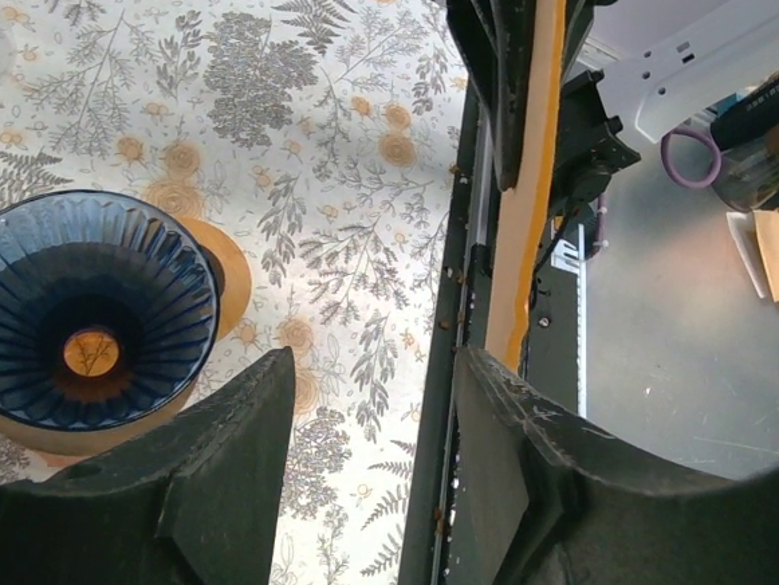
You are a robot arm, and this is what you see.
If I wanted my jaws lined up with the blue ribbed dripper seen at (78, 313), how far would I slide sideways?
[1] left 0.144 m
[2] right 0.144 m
1
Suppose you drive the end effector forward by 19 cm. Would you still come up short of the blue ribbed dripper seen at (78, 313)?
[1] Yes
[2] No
2
